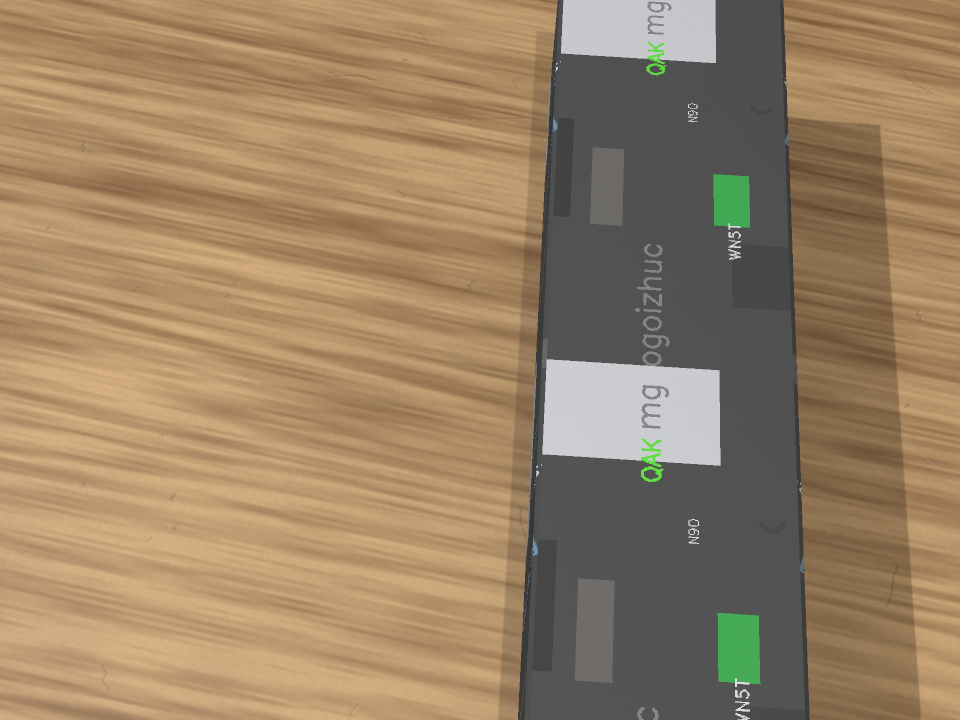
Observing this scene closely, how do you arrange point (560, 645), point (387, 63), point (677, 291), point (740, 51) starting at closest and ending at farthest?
point (560, 645), point (677, 291), point (740, 51), point (387, 63)

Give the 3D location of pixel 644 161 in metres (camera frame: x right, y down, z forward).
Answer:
(0.029, -0.035, 0.339)

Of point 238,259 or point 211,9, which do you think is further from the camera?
point 211,9

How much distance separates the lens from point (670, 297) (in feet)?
1.063

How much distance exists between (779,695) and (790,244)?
8.4 centimetres

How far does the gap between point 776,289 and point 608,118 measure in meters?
0.046

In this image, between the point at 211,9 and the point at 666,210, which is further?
the point at 211,9

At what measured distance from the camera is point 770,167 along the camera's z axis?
0.339 metres

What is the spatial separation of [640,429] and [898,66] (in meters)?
0.135

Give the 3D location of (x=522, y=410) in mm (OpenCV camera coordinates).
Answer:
(8, 9, 357)

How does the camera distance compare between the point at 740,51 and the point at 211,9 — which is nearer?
the point at 740,51

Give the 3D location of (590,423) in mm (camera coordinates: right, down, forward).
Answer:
(18, 10, 310)

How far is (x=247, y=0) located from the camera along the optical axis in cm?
40.9

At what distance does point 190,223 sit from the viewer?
1.238 feet

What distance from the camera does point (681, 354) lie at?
31.8 centimetres

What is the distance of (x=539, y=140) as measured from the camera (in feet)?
1.283

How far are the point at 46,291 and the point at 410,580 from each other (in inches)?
3.69

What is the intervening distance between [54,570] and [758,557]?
4.92 inches

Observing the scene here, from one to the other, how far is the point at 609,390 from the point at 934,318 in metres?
0.089

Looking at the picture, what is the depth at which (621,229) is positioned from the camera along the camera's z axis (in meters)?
0.331

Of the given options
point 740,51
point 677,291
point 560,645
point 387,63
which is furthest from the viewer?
point 387,63

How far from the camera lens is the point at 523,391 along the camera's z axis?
0.359 meters

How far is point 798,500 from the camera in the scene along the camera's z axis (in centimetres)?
30.4
